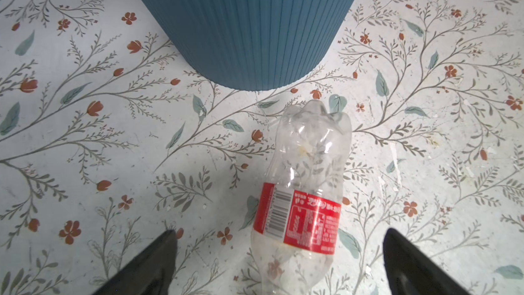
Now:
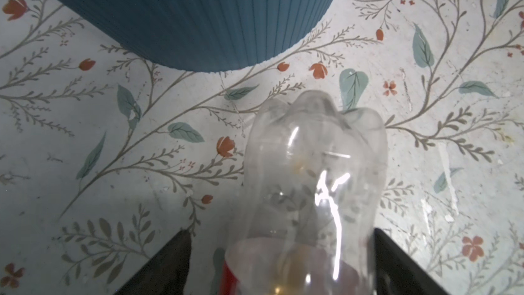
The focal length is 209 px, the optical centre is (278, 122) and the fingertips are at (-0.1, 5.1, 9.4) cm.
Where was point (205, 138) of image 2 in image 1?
[244, 130]
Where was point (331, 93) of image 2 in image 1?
[324, 104]
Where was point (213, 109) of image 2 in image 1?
[250, 113]
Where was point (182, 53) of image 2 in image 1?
[233, 78]
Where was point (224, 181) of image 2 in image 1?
[255, 156]
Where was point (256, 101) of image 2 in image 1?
[277, 110]
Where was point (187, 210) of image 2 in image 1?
[232, 171]
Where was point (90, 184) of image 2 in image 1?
[174, 152]
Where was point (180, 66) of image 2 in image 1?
[231, 86]
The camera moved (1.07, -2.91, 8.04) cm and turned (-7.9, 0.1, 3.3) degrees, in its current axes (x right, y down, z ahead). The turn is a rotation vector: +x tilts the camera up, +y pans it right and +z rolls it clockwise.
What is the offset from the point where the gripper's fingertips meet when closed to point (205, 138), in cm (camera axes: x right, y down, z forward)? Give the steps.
In image 1: (244, 130)
Lens distortion: small
Corrected for the turn = (244, 130) rotated by (7.9, -0.1, -3.3) degrees = (243, 103)
Parallax in x = 243 - 205 = 38 px
Pixels from centre = 243 - 278 = -35 px
Depth = (focal length * move right - pixels from centre * move ahead) / parallax = (209 * 1.07 - (-35) * 8.04) / 38 = (223.63 - (-281.4)) / 38 = 505.03 / 38 = 13.3 cm
Right of the camera = (x - centre x) * depth / focal length = (205 - 278) * 13.3 / 209 = -4.6 cm
Down from the camera = (y - centre y) * depth / focal length = (138 - 122) * 13.3 / 209 = 1.0 cm
From the fingertips = (right, down, depth) - fingertips = (-4.6, 1.0, 13.3) - (-0.1, 5.1, 9.4) = (-4.5, -4.1, 3.9) cm
Would closing now pinch that exact spot? no
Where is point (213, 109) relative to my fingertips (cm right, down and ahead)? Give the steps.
In image 1: (250, 113)
Lens distortion: small
Corrected for the turn = (250, 113) rotated by (7.9, -0.1, -3.3) degrees = (248, 85)
Parallax in x = 248 - 213 = 35 px
Pixels from centre = 248 - 278 = -30 px
Depth = (focal length * move right - pixels from centre * move ahead) / parallax = (209 * 1.07 - (-30) * 8.04) / 35 = (223.63 - (-241.2)) / 35 = 464.83 / 35 = 13.3 cm
Right of the camera = (x - centre x) * depth / focal length = (213 - 278) * 13.3 / 209 = -4.1 cm
Down from the camera = (y - centre y) * depth / focal length = (109 - 122) * 13.3 / 209 = -0.8 cm
From the fingertips = (right, down, depth) - fingertips = (-4.1, -0.8, 13.3) - (-0.1, 5.1, 9.4) = (-4.0, -5.9, 3.9) cm
Would closing now pinch that exact spot? no
